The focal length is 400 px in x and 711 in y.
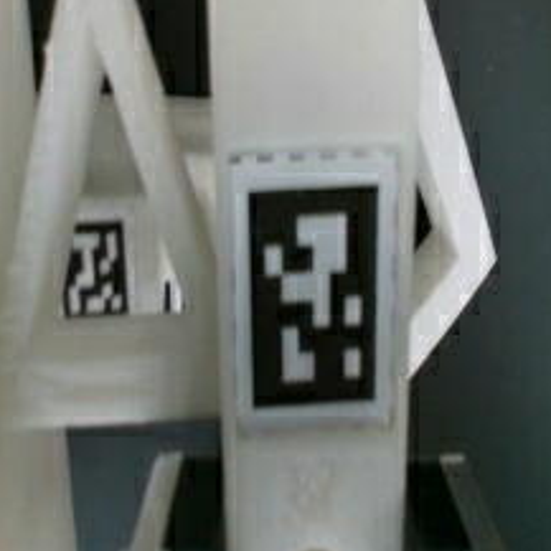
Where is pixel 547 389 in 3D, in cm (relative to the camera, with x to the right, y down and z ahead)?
(21.4, 5.1, 31.4)

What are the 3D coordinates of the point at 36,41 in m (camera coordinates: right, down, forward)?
(-0.115, -0.063, 0.194)

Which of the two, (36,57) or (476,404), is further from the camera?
(476,404)

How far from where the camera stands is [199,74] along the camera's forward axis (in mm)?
212

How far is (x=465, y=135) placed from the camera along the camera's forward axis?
0.25m

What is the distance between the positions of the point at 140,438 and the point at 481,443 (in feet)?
0.82

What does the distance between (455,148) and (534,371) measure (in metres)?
0.15

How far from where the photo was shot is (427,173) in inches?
8.97

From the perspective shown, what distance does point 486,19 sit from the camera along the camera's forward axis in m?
0.24

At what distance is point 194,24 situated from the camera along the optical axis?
20.6cm

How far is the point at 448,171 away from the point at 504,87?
65mm

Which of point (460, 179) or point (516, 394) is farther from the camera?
point (516, 394)

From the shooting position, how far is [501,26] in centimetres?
24.1

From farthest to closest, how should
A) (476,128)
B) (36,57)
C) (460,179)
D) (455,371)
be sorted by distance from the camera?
(455,371) > (476,128) > (460,179) > (36,57)

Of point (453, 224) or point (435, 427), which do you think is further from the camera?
point (435, 427)

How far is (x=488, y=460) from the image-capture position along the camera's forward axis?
31.7 cm

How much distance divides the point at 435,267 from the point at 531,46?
100mm

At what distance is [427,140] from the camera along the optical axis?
216mm

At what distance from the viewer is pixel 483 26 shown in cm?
23.9

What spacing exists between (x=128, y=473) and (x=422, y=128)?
0.21 m

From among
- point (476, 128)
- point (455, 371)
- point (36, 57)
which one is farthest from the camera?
point (455, 371)

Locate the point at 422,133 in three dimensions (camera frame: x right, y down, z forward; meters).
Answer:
(0.079, -0.043, 0.214)
